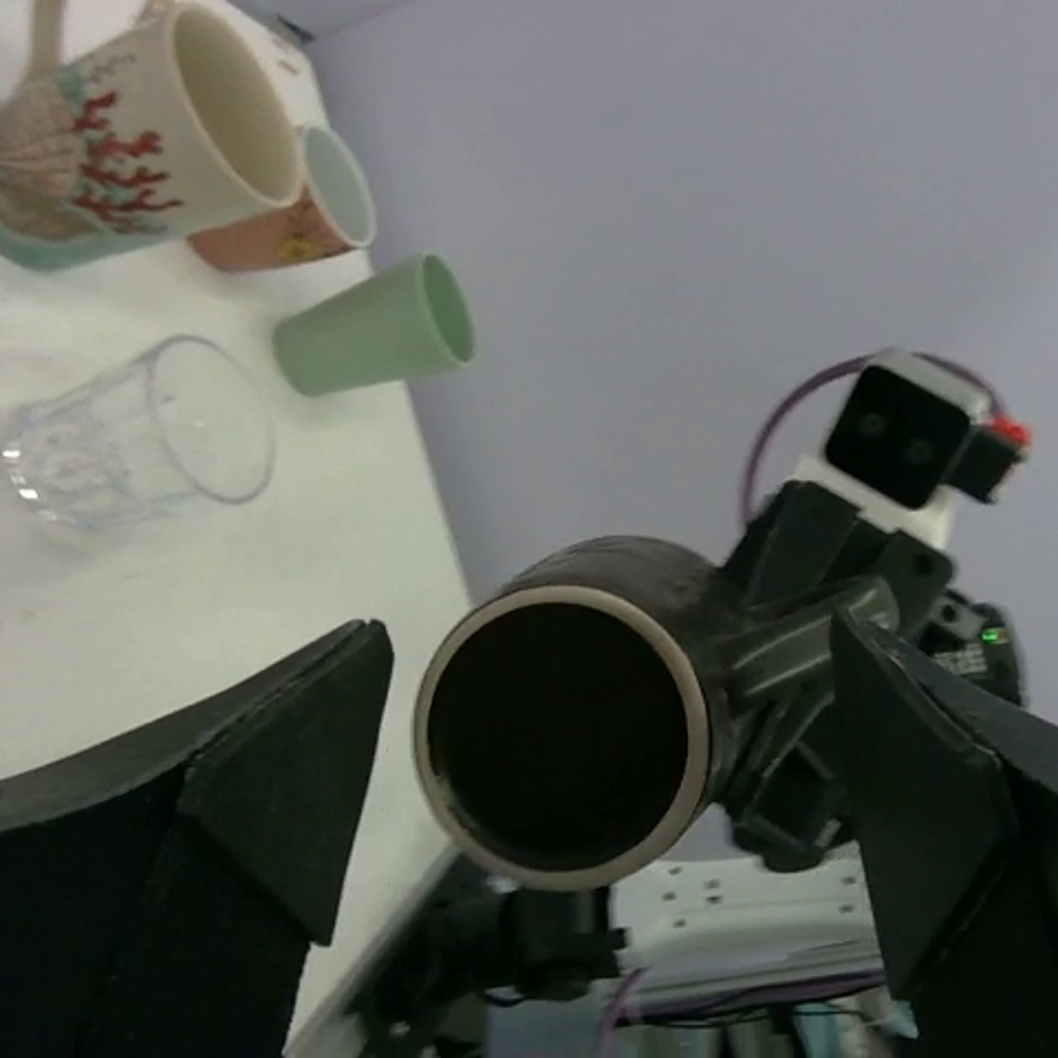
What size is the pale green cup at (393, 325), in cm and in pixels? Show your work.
Actual size ≈ 14.6 cm
Opposite edges: (280, 363), (466, 301)
Size in the image = √((466 - 280)² + (363 - 301)²) = 196 px
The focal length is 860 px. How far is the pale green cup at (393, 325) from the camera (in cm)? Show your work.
Depth = focal length · actual size / size in the image = 860 · 14.6 / 196 = 64.1 cm
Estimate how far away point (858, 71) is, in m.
0.77
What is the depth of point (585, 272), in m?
0.83
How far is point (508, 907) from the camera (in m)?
0.61
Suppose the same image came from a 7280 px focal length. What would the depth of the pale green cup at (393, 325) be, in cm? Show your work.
Depth = focal length · actual size / size in the image = 7280 · 14.6 / 196 = 542.3 cm
